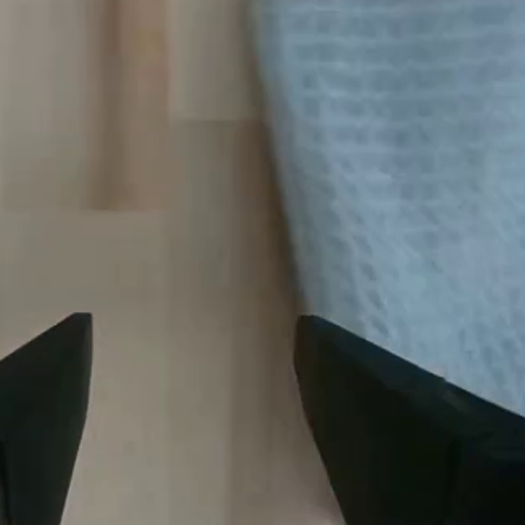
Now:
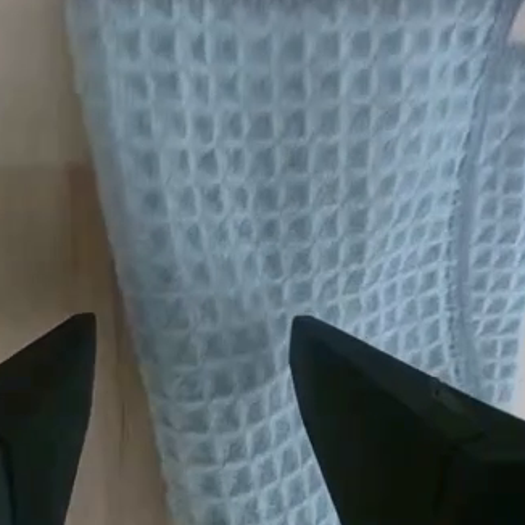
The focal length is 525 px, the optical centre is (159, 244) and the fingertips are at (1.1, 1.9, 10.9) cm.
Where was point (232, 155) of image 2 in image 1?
[376, 106]
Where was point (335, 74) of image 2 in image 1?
[455, 44]
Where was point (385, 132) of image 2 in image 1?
[498, 91]
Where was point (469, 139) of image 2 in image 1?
out of view
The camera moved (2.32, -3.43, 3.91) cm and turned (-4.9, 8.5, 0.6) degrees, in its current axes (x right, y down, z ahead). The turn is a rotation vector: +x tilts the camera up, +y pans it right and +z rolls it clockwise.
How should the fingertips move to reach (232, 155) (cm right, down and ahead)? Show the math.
Match in image 1: (376, 106)
Lens distortion: small
Corrected for the turn = (376, 106) rotated by (4.9, -8.5, -0.6) degrees = (292, 63)
Parallax in y = 63 - 155 = -92 px
Pixels from centre = 63 - 244 = -181 px
Depth = (focal length * move down - pixels from centre * move ahead) / parallax = (525 * (-3.43) - (-181) * 3.91) / (-92) = (-1800.75 - (-707.71)) / (-92) = -1093.04 / (-92) = 11.9 cm
Right of the camera = (x - centre x) * depth / focal length = (232 - 159) * 11.9 / 525 = 1.7 cm
Down from the camera = (y - centre y) * depth / focal length = (155 - 244) * 11.9 / 525 = -2.0 cm
Offset = (right, down, depth) - fingertips = (1.7, -2.0, 11.9) - (1.1, 1.9, 10.9) = (0.6, -3.9, 1.0) cm
Would the fingertips close on that exact spot? no
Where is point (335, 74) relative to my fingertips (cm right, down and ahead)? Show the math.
Match in image 1: (455, 44)
Lens distortion: small
Corrected for the turn = (455, 44) rotated by (4.9, -8.5, -0.6) degrees = (366, 4)
Parallax in y = 4 - 74 = -70 px
Pixels from centre = 4 - 244 = -240 px
Depth = (focal length * move down - pixels from centre * move ahead) / parallax = (525 * (-3.43) - (-240) * 3.91) / (-70) = (-1800.75 - (-938.4)) / (-70) = -862.35 / (-70) = 12.3 cm
Right of the camera = (x - centre x) * depth / focal length = (335 - 159) * 12.3 / 525 = 4.1 cm
Down from the camera = (y - centre y) * depth / focal length = (74 - 244) * 12.3 / 525 = -4.0 cm
Offset = (right, down, depth) - fingertips = (4.1, -4.0, 12.3) - (1.1, 1.9, 10.9) = (3.0, -5.9, 1.4) cm
Would the fingertips close on that exact spot? no
